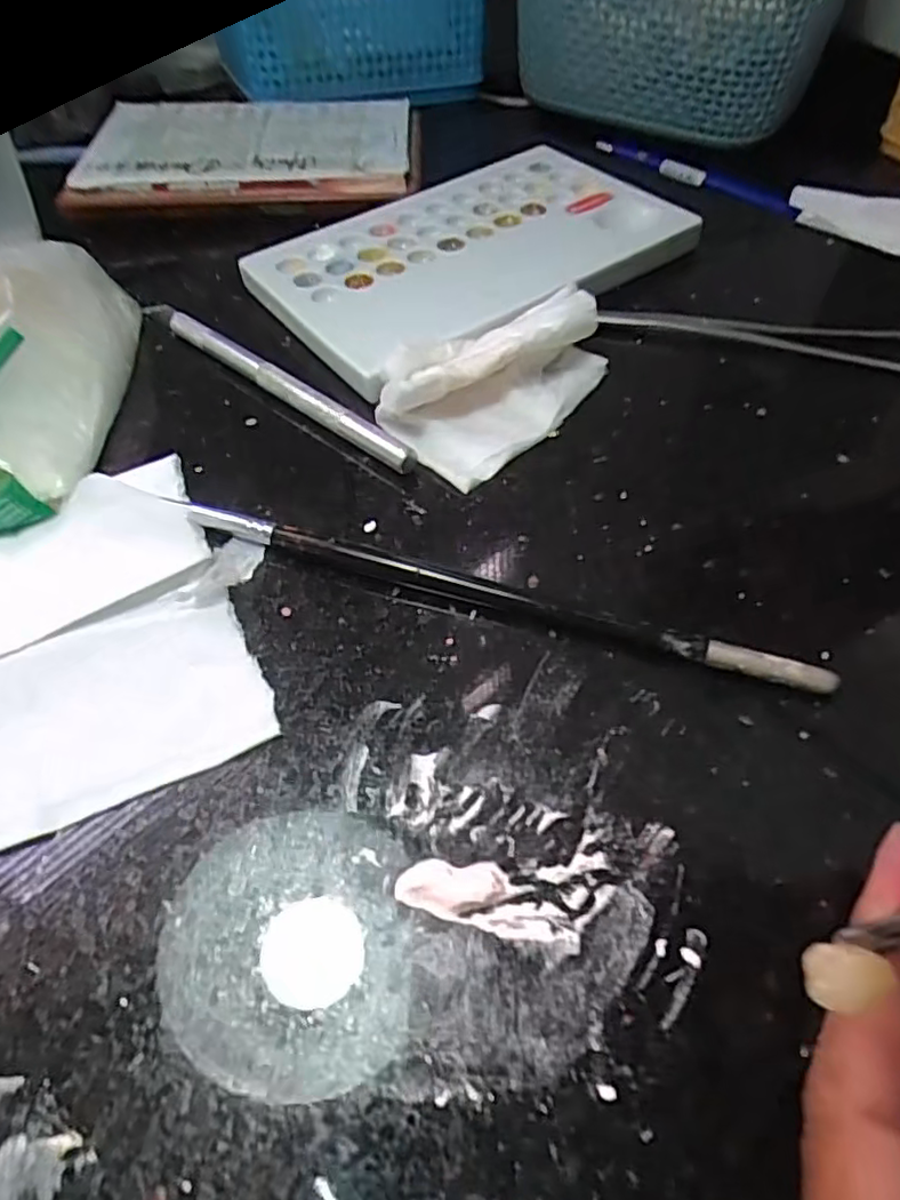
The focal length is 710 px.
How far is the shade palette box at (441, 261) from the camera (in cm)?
26.8
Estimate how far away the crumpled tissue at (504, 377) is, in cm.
21.9
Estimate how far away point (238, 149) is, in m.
0.32
